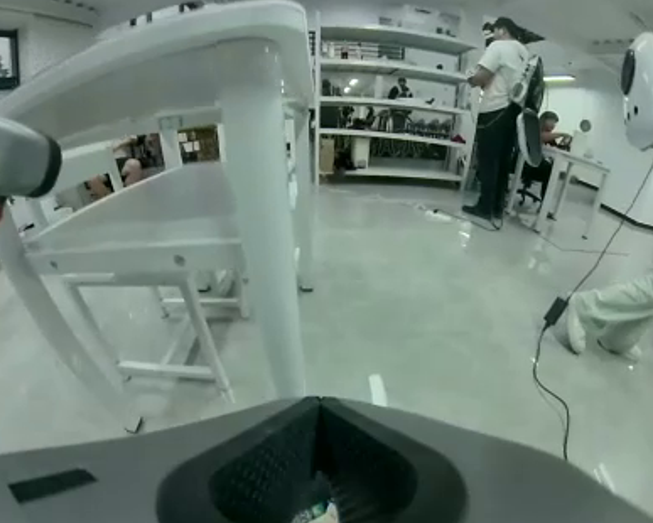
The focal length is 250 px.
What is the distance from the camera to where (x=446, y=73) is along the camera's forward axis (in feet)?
8.149

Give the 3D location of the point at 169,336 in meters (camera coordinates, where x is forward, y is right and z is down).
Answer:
(0.910, -0.639, 0.300)

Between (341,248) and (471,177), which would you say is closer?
(341,248)

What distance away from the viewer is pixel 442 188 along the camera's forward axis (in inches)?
127.63

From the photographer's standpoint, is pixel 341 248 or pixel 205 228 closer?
pixel 205 228

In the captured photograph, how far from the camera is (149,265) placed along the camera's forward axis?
30.3 centimetres

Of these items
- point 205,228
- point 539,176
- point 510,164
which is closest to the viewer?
point 205,228

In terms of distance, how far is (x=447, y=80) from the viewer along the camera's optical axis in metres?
2.738

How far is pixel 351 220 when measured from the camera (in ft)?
6.565

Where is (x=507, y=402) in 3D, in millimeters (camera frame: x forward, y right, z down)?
(632, 570, 435)

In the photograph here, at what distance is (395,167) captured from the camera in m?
3.220

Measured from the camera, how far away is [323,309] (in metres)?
1.048

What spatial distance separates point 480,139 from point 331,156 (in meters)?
1.586

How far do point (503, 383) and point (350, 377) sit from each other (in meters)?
0.524

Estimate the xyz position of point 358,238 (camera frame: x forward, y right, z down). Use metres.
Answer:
(1.680, 0.213, -0.153)

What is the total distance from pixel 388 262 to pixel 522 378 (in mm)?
871

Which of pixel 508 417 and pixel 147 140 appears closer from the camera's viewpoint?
pixel 508 417

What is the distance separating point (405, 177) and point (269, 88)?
12.111 feet

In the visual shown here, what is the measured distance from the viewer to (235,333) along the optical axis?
920 mm

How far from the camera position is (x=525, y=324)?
936 mm

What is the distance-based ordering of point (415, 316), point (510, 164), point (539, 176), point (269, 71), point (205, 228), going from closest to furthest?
point (269, 71), point (205, 228), point (415, 316), point (510, 164), point (539, 176)

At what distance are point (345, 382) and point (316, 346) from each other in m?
0.175

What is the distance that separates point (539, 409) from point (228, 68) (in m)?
1.066
